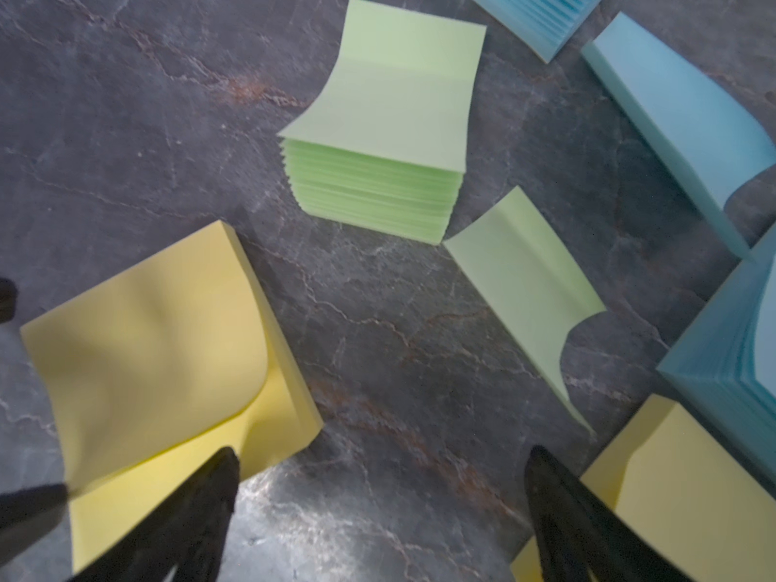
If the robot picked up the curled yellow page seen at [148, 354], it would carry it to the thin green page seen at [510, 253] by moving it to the right in the frame.
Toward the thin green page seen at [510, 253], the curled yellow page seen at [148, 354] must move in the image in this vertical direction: up.
